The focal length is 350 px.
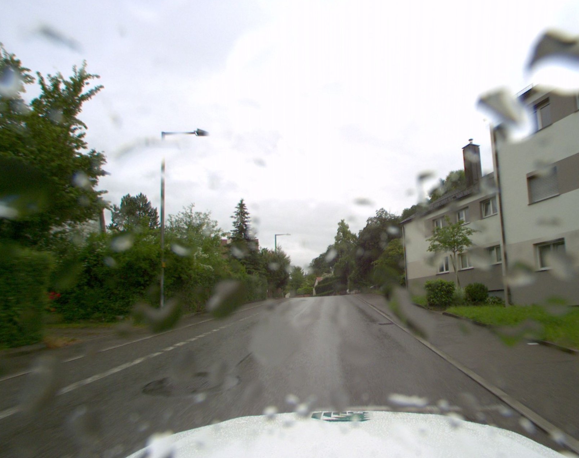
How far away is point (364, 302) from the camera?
22856 mm

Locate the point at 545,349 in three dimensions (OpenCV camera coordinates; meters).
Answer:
(4.81, 2.20, 5.77)

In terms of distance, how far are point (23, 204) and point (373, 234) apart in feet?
101

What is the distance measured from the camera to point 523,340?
6618mm

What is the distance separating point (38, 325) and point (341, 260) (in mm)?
65688

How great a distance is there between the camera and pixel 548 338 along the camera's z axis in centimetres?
615

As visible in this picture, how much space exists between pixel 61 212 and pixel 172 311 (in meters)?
5.70

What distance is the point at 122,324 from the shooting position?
14.1 meters

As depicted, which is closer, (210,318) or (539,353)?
(539,353)

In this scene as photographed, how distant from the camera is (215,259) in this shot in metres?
20.8

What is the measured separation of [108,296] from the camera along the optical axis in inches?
582

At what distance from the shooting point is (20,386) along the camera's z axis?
581cm

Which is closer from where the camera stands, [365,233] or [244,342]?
[244,342]

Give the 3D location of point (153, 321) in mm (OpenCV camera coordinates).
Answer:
(-5230, 3642, 14251)

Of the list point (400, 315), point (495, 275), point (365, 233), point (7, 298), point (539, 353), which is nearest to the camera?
point (539, 353)

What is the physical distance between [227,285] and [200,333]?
11814 millimetres

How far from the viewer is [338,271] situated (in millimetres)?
73812

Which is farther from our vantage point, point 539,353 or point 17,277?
point 17,277

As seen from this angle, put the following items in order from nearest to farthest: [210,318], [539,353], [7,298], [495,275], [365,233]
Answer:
1. [539,353]
2. [7,298]
3. [210,318]
4. [495,275]
5. [365,233]

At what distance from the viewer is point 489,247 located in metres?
19.0

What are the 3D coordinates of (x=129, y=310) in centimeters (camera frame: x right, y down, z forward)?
(-618, 324, 1449)

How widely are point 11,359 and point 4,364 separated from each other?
32cm

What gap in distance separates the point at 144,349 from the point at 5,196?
966cm
